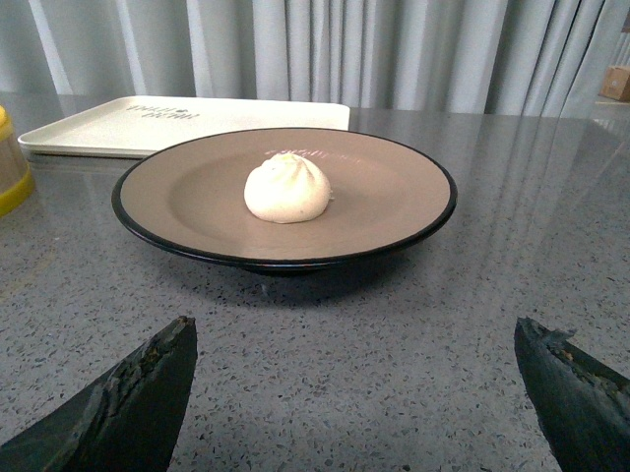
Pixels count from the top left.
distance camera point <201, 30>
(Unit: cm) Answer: 62.8cm.
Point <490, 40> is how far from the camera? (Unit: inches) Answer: 24.1in.
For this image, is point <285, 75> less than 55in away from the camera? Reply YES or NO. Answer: YES.
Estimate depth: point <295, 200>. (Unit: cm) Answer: 24.9cm.
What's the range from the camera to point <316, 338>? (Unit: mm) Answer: 202mm.
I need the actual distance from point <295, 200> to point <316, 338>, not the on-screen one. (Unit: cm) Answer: 9.0cm.
